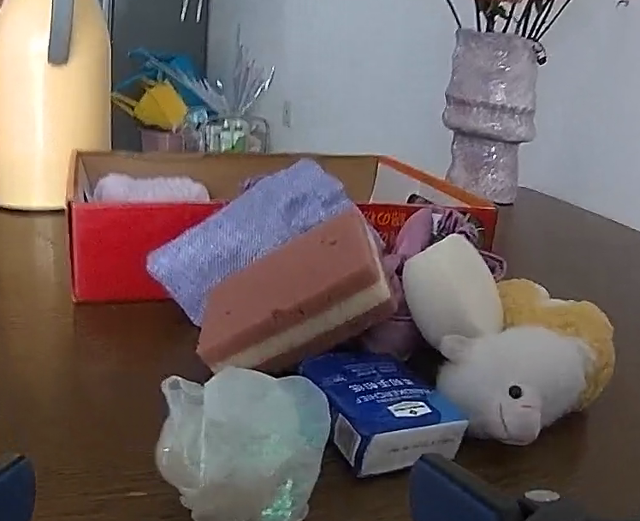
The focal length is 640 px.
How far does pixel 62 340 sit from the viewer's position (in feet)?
1.174

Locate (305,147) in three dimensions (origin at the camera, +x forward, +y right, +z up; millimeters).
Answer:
(2089, -45, 370)

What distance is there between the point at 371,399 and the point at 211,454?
10.1 centimetres

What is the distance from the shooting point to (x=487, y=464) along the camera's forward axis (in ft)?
0.940

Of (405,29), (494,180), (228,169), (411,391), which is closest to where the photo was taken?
(411,391)

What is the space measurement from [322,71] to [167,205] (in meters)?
1.621

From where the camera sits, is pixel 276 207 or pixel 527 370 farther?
pixel 276 207

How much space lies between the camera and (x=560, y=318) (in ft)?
1.078

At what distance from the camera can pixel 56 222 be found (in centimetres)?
58.3

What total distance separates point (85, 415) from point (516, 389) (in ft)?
0.678

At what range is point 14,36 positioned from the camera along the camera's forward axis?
0.571 metres

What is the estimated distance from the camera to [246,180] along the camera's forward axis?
0.652 meters

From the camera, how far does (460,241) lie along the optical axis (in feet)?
1.123

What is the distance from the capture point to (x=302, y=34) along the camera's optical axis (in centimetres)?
204.9

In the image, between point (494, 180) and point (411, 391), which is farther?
point (494, 180)

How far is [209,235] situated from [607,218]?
0.737 meters

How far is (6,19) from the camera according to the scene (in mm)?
576

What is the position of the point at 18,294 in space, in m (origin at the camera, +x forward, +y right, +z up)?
(0.414, -0.211, -0.022)

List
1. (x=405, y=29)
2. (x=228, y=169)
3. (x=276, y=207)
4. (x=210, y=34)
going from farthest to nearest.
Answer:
(x=210, y=34)
(x=405, y=29)
(x=228, y=169)
(x=276, y=207)

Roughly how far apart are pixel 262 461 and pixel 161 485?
66 millimetres

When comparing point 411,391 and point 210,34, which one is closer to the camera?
point 411,391

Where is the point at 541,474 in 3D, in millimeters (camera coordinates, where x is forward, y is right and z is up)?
(281, 108, -99)

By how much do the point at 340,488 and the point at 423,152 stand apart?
1266mm
